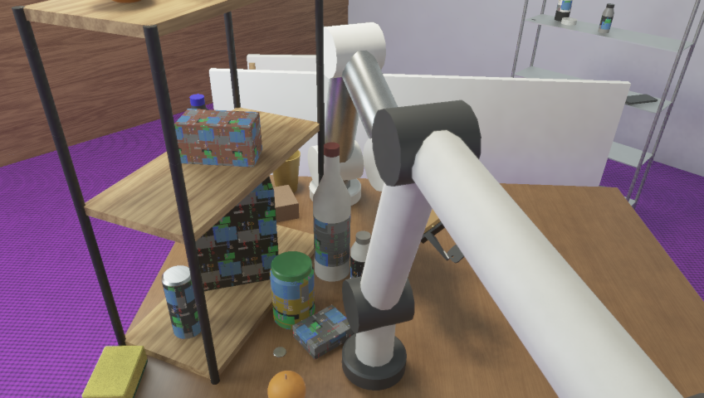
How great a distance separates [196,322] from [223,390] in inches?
5.27

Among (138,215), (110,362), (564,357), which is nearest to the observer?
(564,357)

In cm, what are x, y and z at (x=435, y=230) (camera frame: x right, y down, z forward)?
(14.7, 5.5, 92.1)

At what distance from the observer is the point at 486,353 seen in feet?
3.111

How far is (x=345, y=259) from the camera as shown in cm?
109.3

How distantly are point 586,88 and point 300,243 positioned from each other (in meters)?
0.901

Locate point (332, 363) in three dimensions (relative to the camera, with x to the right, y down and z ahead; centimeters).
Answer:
(-3.4, 29.1, 92.3)

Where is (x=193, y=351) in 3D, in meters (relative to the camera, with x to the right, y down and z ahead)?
(-0.280, 0.269, 0.922)

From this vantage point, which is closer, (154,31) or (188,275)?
(154,31)

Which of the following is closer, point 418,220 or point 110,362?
point 418,220

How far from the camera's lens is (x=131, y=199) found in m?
0.805

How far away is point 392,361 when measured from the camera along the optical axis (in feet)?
2.906

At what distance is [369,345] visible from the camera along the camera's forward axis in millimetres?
851

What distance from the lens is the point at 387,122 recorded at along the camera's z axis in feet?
1.800

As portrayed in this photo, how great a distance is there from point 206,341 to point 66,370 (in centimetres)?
136.3

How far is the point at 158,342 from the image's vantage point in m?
0.936

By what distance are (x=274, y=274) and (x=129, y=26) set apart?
1.612 ft

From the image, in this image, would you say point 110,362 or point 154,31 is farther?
point 110,362

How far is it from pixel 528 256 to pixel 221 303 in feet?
2.454

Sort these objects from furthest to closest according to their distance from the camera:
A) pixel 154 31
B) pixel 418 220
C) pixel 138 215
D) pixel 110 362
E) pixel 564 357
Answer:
pixel 110 362 > pixel 138 215 > pixel 418 220 > pixel 154 31 > pixel 564 357

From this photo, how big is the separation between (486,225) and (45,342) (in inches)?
80.88

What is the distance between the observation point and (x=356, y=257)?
1.049 meters

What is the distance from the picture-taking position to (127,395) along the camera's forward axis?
826 mm
